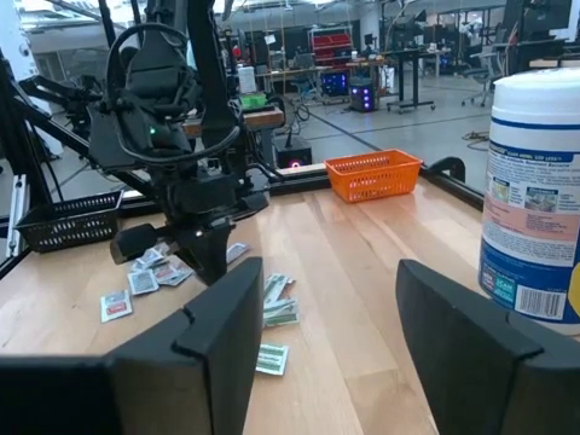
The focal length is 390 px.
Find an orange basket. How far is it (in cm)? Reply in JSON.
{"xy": [373, 175], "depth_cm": 67.9}
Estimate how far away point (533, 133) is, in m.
0.29
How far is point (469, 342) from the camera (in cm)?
6.9
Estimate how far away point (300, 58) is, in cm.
442.7
